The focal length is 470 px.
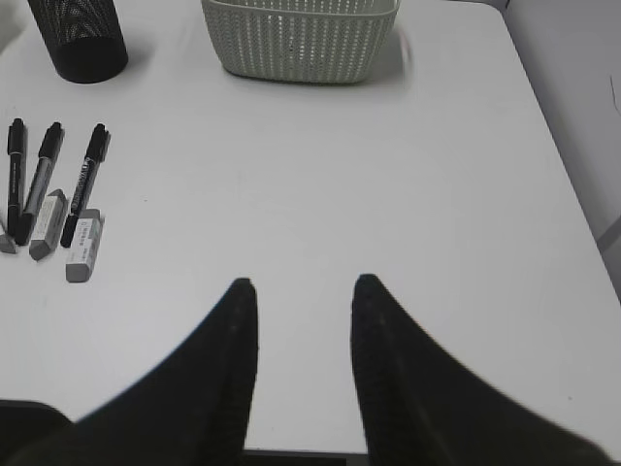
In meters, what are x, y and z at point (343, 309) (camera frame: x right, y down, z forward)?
(0.023, 0.070, 0.355)

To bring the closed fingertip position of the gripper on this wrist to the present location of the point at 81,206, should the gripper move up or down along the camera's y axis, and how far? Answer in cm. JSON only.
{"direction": "up", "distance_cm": 3.3}

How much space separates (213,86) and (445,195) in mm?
260

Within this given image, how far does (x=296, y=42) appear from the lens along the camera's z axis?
1.515 feet

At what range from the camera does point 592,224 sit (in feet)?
1.415

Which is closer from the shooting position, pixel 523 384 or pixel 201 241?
pixel 523 384

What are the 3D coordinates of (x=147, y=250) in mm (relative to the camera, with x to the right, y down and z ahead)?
(-131, 28, 377)

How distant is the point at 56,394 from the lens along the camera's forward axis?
0.310 metres

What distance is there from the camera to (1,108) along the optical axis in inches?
18.24

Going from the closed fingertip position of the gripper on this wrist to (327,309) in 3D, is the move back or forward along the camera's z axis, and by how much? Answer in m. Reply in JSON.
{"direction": "forward", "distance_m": 0.233}

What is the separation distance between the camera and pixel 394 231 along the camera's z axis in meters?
0.400

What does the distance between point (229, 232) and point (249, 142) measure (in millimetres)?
105

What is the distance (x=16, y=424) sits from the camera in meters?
0.300

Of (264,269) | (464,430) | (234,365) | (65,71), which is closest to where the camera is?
(464,430)

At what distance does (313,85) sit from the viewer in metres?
0.508

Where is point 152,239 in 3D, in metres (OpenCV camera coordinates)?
(-0.128, 0.019, 0.384)

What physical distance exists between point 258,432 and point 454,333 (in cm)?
15.3

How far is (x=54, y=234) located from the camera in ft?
1.236

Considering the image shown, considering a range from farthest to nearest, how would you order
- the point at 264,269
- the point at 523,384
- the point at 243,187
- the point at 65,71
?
the point at 65,71, the point at 243,187, the point at 264,269, the point at 523,384

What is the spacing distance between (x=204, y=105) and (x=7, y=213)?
19.8cm

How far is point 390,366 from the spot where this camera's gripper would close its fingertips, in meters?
0.042

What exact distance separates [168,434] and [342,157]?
1.309ft

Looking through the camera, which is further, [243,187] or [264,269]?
[243,187]

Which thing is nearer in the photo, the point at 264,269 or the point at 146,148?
the point at 264,269

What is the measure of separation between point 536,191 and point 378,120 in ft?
0.529

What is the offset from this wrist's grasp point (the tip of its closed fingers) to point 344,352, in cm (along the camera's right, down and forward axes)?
(2.4, 7.1, 21.4)

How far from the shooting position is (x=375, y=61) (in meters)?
0.497
